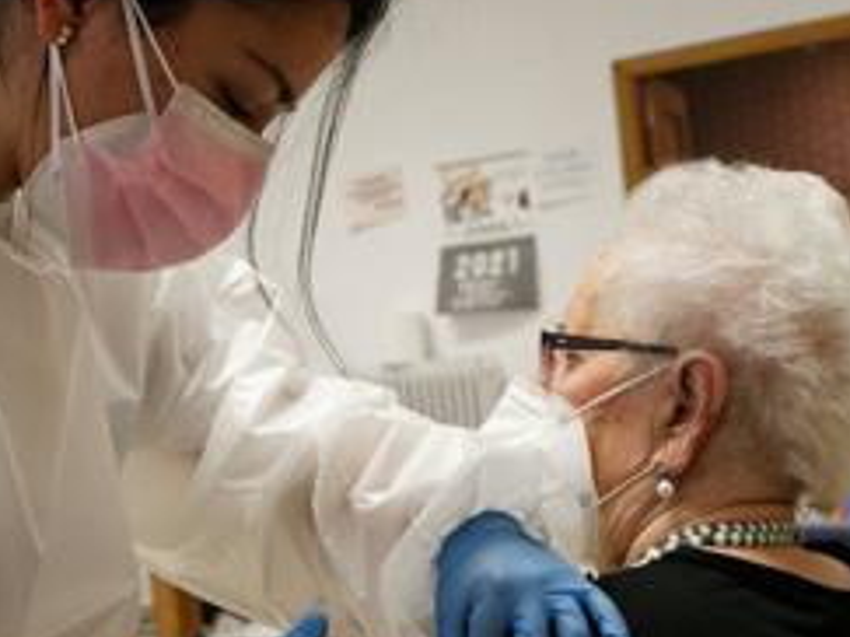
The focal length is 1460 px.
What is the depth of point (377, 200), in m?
5.758
